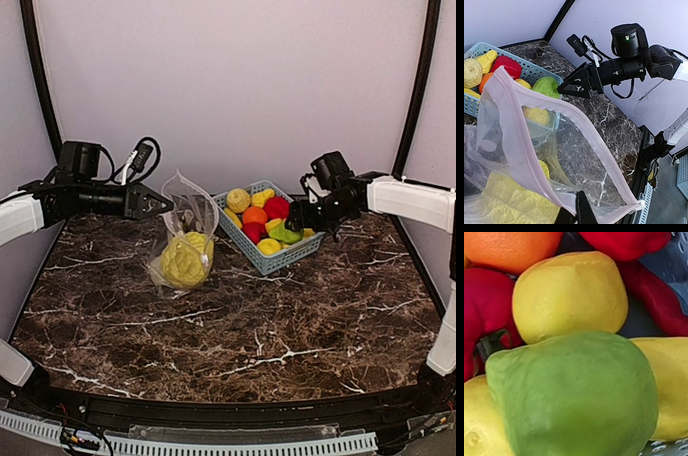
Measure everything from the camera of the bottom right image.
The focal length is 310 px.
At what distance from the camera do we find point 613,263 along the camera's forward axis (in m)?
0.18

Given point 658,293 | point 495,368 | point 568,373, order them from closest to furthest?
point 568,373 < point 495,368 < point 658,293

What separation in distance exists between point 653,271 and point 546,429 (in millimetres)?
156

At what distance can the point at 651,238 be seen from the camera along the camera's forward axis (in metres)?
0.17

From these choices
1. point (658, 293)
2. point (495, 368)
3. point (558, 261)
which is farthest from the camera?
point (658, 293)

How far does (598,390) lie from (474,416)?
0.293ft

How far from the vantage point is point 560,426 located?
100mm

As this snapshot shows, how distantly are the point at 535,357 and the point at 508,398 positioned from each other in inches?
0.82

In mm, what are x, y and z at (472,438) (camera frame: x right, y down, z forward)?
(-57, 53, 159)

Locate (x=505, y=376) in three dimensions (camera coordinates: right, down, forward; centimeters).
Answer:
(-3.1, 1.4, 13.1)

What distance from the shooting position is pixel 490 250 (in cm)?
18.8

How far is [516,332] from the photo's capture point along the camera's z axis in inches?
7.69

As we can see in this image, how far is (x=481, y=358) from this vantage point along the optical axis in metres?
0.19

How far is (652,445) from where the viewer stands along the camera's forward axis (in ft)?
0.57

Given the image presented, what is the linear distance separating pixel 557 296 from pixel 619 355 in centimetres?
6.1

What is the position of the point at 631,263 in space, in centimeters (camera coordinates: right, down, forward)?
(3.8, -5.6, 20.7)

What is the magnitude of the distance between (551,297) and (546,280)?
12mm

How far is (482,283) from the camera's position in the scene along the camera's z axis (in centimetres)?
18.5

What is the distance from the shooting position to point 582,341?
11.8 centimetres

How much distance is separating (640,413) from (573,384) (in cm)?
2.7

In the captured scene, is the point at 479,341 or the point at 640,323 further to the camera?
the point at 640,323

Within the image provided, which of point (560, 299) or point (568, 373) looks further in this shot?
point (560, 299)

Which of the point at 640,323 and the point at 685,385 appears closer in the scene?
the point at 685,385
